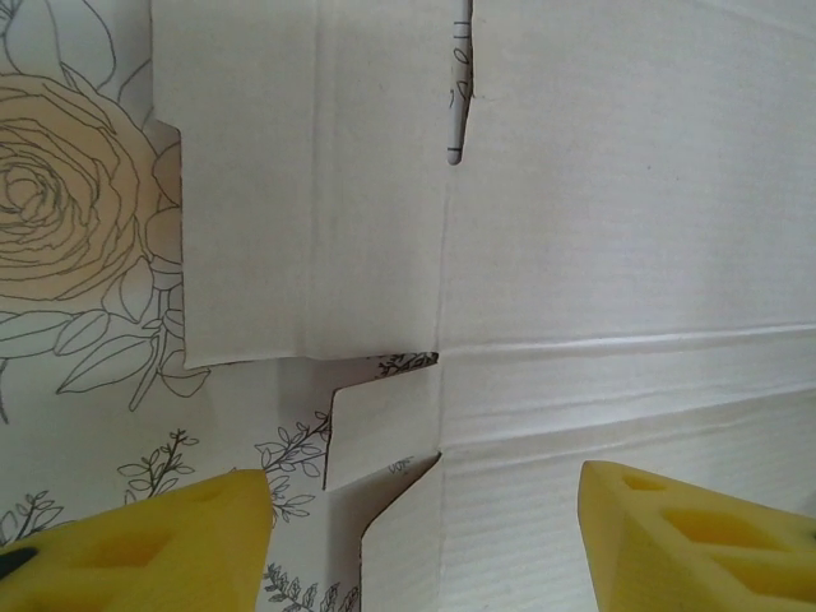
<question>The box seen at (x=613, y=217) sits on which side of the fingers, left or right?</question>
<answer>right</answer>
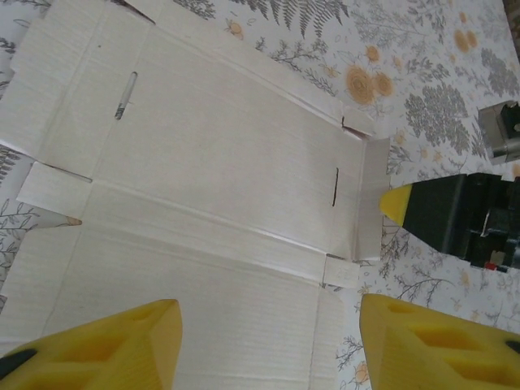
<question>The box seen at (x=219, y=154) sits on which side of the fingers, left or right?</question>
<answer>left</answer>
